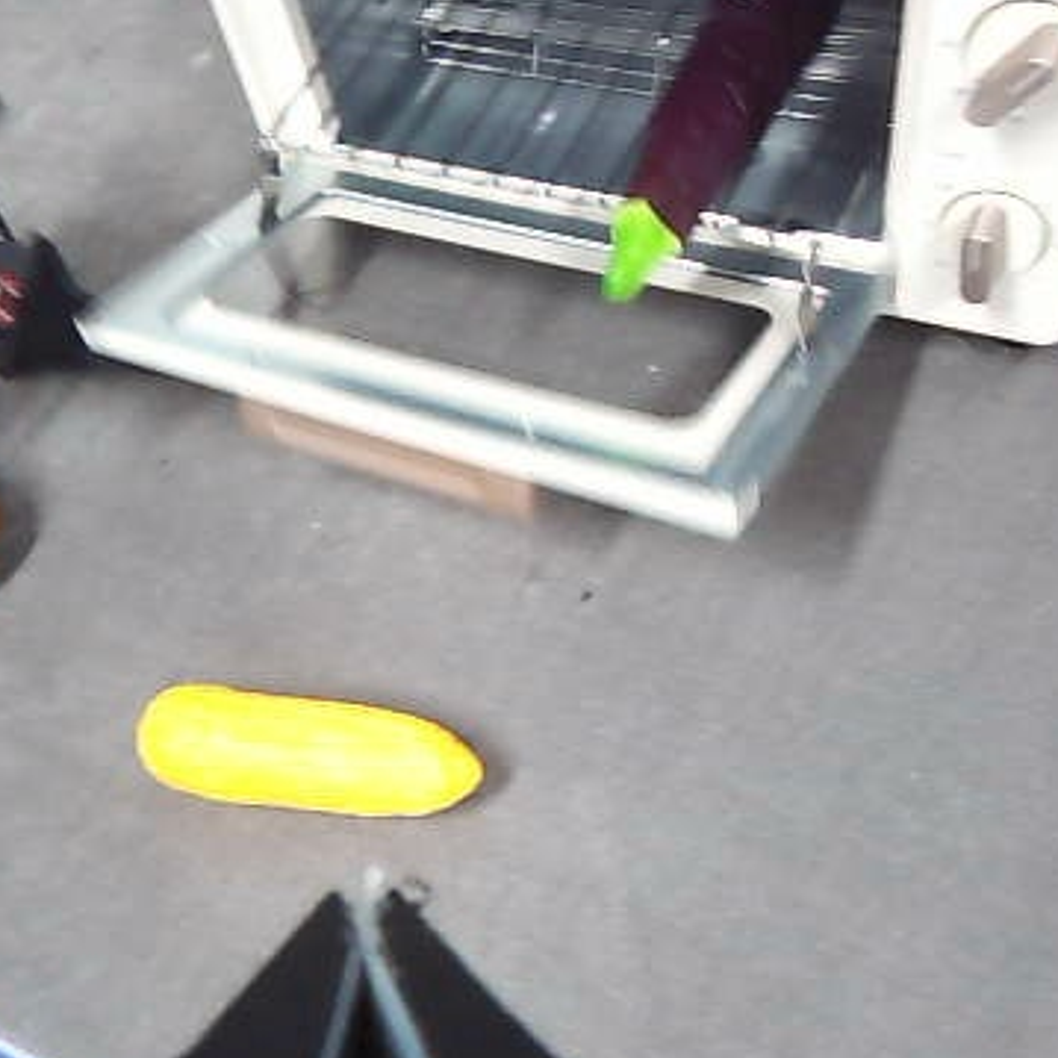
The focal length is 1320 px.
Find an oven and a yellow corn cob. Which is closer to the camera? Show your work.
Oven: at (399, 287), depth ≈ 64.2 cm
Yellow corn cob: at (222, 744), depth ≈ 49.6 cm
Comparison: 49.6 < 64.2
Closer: yellow corn cob
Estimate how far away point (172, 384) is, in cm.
64.8
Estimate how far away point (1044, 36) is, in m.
0.399
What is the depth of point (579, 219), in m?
0.577
